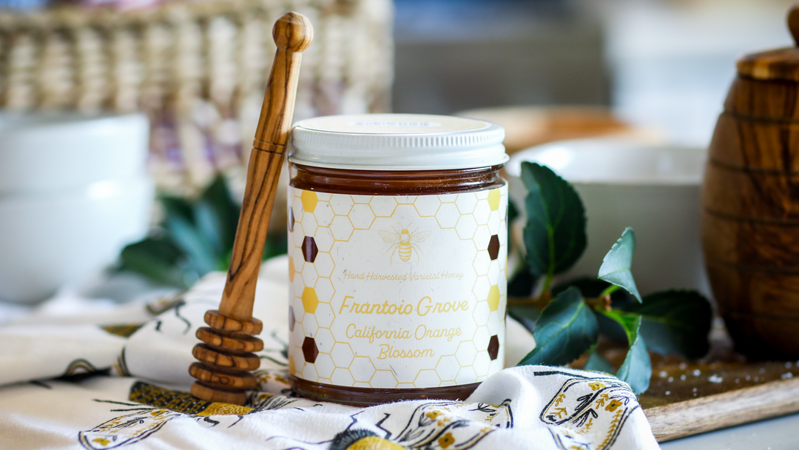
<question>Length of the white metal lid @ column 397, row 141, in mm? Roughly is fine. Number only.</question>
<answer>74</answer>
<question>Need to know how long the wooden honey dipper is before moving on. [mm] Roughly is fine. Number only.</question>
<answer>146</answer>
<question>Now find how far the leafy branch @ column 595, row 298 is from the wooden honey dipper @ column 249, row 233. [mm] Roughly is fine. Number only.</question>
<answer>155</answer>
